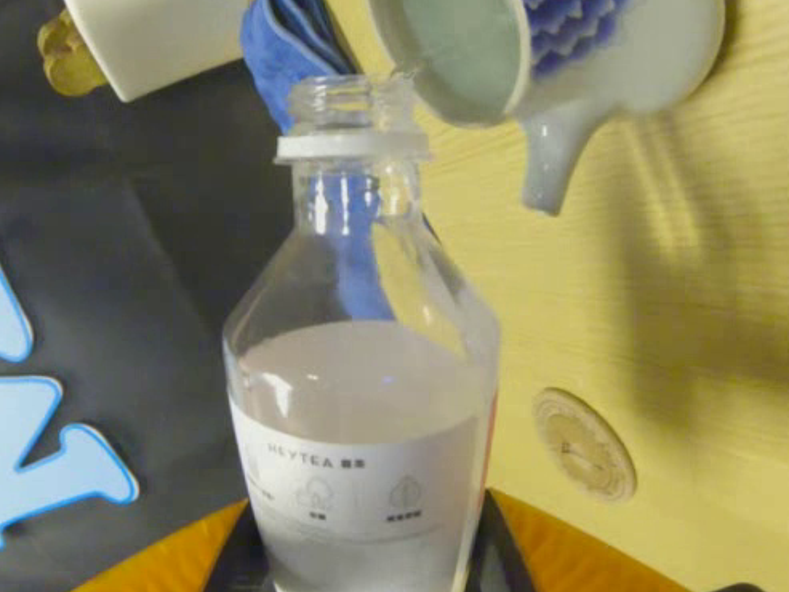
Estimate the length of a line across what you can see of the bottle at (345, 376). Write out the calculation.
True size ≈ 5.5 cm
Edge pixels: (228, 376), (498, 376)
Size in the image = 498 − 228 = 270 px
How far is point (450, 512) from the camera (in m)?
0.102
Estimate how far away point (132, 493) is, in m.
0.537
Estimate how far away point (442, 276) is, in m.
0.102
